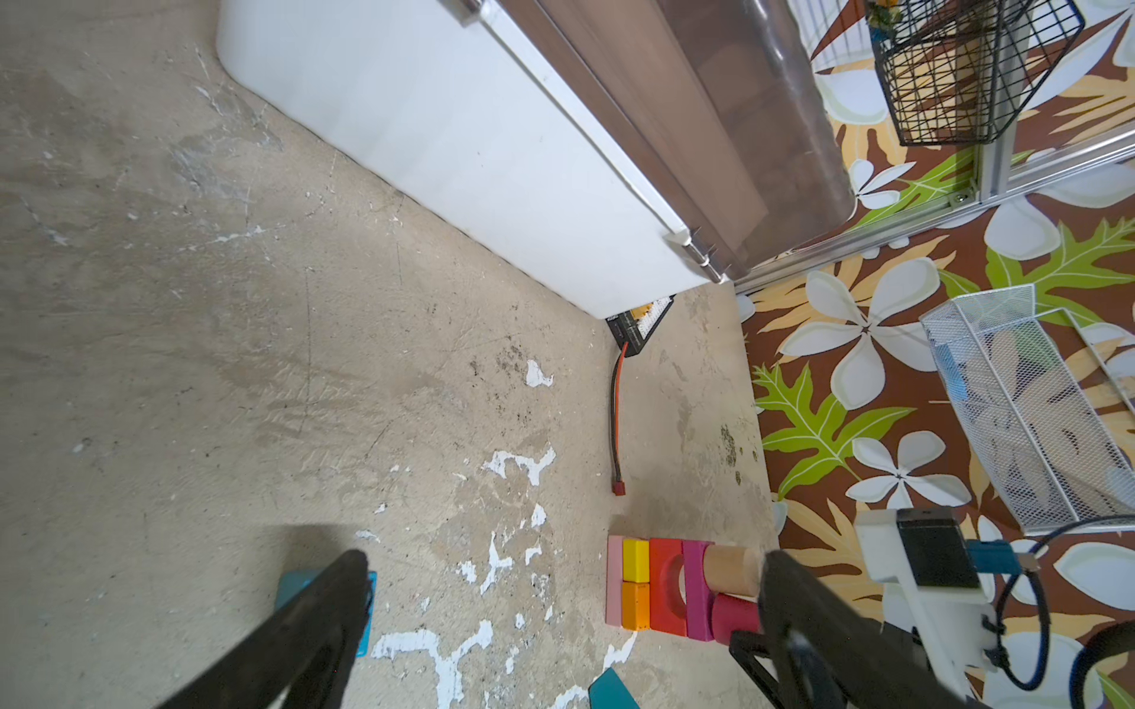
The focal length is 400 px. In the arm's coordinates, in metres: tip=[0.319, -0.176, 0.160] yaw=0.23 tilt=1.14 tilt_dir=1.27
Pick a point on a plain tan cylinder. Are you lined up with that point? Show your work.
Plain tan cylinder: pixel (730, 565)
Going straight down, the gripper lands at: (322, 565)
Offset right in the image: about 0.234 m
Offset up in the image: about -0.005 m
Image right, in the arm's axes = (cos(yaw), sin(yaw)) = (cos(0.23), sin(0.23)) = (0.974, 0.228)
Image up, in the arm's axes = (-sin(yaw), cos(yaw)) = (-0.228, 0.974)
Move = offset right * image right + offset up * image up = 0.234 * (0.974, 0.228) + (-0.005) * (-0.228, 0.974) = (0.229, 0.048) m
New position = tip + move = (0.319, -0.176) + (0.229, 0.048) = (0.548, -0.128) m
Distance to move = sqrt(0.229^2 + 0.048^2) = 0.234 m
Lined up (within 0.02 m)? 0.234 >= 0.02, so no
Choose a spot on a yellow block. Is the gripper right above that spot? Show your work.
Yellow block: pixel (636, 547)
Going straight down, the gripper lands at: (322, 565)
Offset right in the image: about 0.218 m
Offset up in the image: about 0.005 m
Image right, in the arm's axes = (cos(yaw), sin(yaw)) = (cos(0.23), sin(0.23)) = (0.974, 0.228)
Image up, in the arm's axes = (-sin(yaw), cos(yaw)) = (-0.228, 0.974)
Move = offset right * image right + offset up * image up = 0.218 * (0.974, 0.228) + 0.005 * (-0.228, 0.974) = (0.211, 0.055) m
New position = tip + move = (0.319, -0.176) + (0.211, 0.055) = (0.530, -0.121) m
Distance to move = sqrt(0.211^2 + 0.055^2) = 0.218 m
Lined up (within 0.02 m)? 0.218 >= 0.02, so no
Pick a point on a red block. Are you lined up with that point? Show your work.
Red block: pixel (668, 607)
Going straight down, the gripper lands at: (322, 565)
Offset right in the image: about 0.231 m
Offset up in the image: about -0.032 m
Image right, in the arm's axes = (cos(yaw), sin(yaw)) = (cos(0.23), sin(0.23)) = (0.974, 0.228)
Image up, in the arm's axes = (-sin(yaw), cos(yaw)) = (-0.228, 0.974)
Move = offset right * image right + offset up * image up = 0.231 * (0.974, 0.228) + (-0.032) * (-0.228, 0.974) = (0.232, 0.022) m
New position = tip + move = (0.319, -0.176) + (0.232, 0.022) = (0.551, -0.154) m
Distance to move = sqrt(0.232^2 + 0.022^2) = 0.233 m
Lined up (within 0.02 m)? 0.233 >= 0.02, so no
